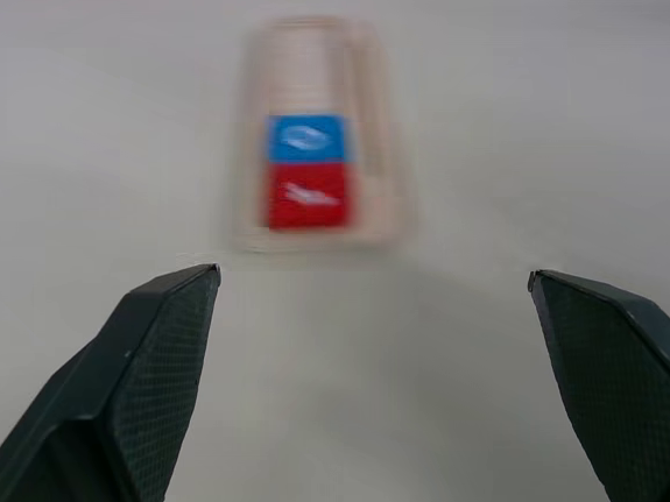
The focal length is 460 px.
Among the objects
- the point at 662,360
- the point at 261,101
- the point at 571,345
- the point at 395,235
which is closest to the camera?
the point at 662,360

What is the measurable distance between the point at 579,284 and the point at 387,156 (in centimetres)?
14.1

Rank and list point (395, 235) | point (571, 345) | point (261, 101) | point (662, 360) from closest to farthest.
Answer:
point (662, 360) → point (571, 345) → point (395, 235) → point (261, 101)

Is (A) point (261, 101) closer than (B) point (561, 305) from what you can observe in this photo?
No

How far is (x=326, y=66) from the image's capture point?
264 millimetres

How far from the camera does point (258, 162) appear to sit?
21.8cm

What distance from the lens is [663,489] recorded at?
0.193 feet

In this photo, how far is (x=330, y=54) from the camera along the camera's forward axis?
0.272 meters

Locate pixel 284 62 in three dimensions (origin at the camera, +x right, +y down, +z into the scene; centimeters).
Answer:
(-2.9, -11.1, 27.0)

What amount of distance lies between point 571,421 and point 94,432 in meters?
0.079

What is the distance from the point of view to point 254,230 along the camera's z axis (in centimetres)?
19.1

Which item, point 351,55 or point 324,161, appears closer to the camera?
point 324,161

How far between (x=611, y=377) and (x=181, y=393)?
2.76 inches

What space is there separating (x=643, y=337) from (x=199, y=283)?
0.076 metres

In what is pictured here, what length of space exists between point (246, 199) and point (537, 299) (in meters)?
0.137

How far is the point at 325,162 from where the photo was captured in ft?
0.669

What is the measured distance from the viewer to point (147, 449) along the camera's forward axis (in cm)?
6.5

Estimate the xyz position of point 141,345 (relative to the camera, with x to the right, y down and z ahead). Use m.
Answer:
(-0.027, 0.013, 0.064)

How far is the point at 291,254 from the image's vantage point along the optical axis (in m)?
0.180

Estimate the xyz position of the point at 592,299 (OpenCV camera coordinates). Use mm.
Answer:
(45, 9, 78)

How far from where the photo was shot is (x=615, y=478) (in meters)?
0.068

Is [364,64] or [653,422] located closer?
[653,422]
